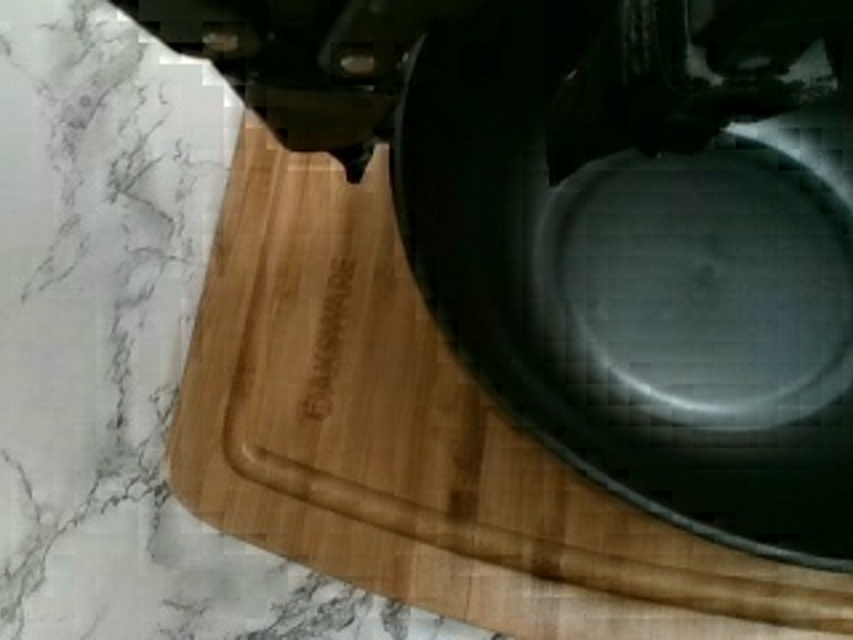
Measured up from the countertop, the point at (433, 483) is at 1.8 centimetres.
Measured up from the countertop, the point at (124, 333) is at 0.0 centimetres.
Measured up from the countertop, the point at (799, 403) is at 1.7 centimetres.
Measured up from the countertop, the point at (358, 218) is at 1.8 centimetres.
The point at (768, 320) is 1.6 centimetres above the countertop.
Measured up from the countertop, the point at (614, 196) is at 1.8 centimetres.
